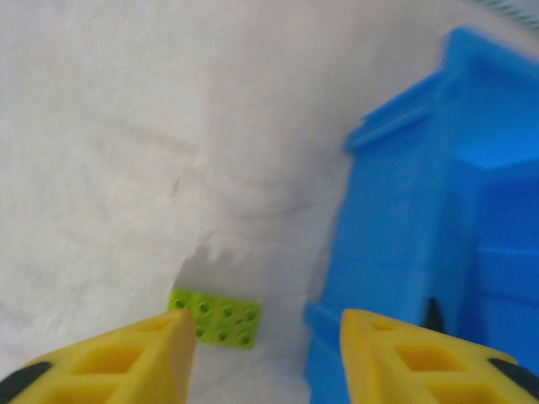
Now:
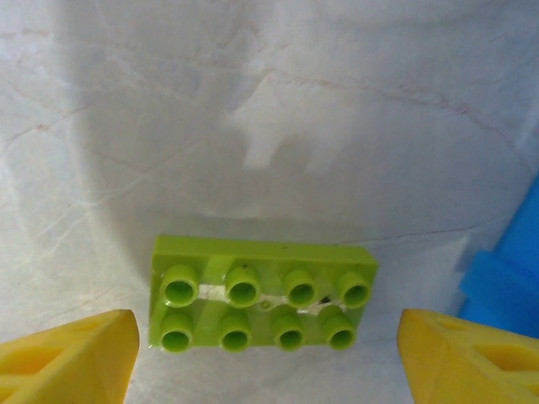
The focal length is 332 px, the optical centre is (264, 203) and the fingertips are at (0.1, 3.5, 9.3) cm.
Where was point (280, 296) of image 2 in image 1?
[218, 315]
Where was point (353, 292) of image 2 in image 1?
[248, 315]
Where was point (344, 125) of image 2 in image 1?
[244, 247]
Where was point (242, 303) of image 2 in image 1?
[203, 315]
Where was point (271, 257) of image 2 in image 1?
[216, 297]
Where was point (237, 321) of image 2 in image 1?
[199, 323]
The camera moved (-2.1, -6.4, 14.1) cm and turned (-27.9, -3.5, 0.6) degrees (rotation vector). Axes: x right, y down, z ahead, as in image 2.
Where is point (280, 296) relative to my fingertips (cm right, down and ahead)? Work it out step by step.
Match in image 1: (218, 315)
Lens distortion: small
Corrected for the turn = (218, 315) rotated by (27.9, 3.5, -0.6) degrees = (241, 149)
Parallax in y = 149 − 296 = -147 px
Pixels from centre = 149 − 203 = -54 px
Depth = (focal length × move down − pixels from centre × move ahead) / parallax = (332 × (-6.4) − (-54) × 14.1) / (-147) = (-2124.8 − (-761.4)) / (-147) = -1363.4 / (-147) = 9.3 cm
Right of the camera = (x − centre x) × depth / focal length = (280 − 264) × 9.3 / 332 = 0.4 cm
Down from the camera = (y − centre y) × depth / focal length = (296 − 203) × 9.3 / 332 = 2.6 cm
From the fingertips = (right, down, depth) − fingertips = (0.4, 2.6, 9.3) − (0.1, 3.5, 9.3) = (0.3, -0.9, 0.0) cm
Between the fingers? yes
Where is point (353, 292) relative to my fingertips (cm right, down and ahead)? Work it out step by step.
Match in image 1: (248, 315)
Lens distortion: small
Corrected for the turn = (248, 315) rotated by (27.9, 3.5, -0.6) degrees = (269, 149)
Parallax in y = 149 − 292 = -143 px
Pixels from centre = 149 − 203 = -54 px
Depth = (focal length × move down − pixels from centre × move ahead) / parallax = (332 × (-6.4) − (-54) × 14.1) / (-143) = (-2124.8 − (-761.4)) / (-143) = -1363.4 / (-143) = 9.5 cm
Right of the camera = (x − centre x) × depth / focal length = (353 − 264) × 9.5 / 332 = 2.5 cm
Down from the camera = (y − centre y) × depth / focal length = (292 − 203) × 9.5 / 332 = 2.5 cm
From the fingertips = (right, down, depth) − fingertips = (2.5, 2.5, 9.5) − (0.1, 3.5, 9.3) = (2.4, -1.0, 0.2) cm
Between the fingers? maybe
